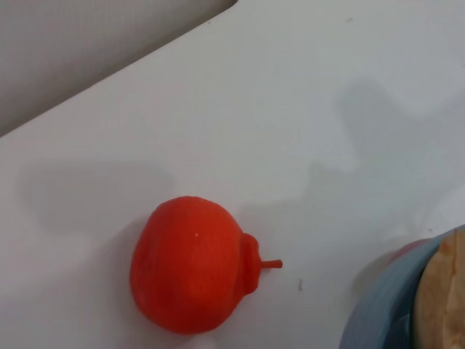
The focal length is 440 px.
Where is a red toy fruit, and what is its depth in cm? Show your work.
Location: (192, 264)
Edges: (145, 315), (235, 220)
Apparent size = √((235 - 145)² + (315 - 220)²) = 131 px
Real size ≈ 7.9 cm
Distance = focal length × real size / apparent size = 440 × 7.9 / 131 = 26.5 cm
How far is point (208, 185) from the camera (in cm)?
33.5
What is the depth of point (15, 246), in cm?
29.6
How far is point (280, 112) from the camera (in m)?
0.371
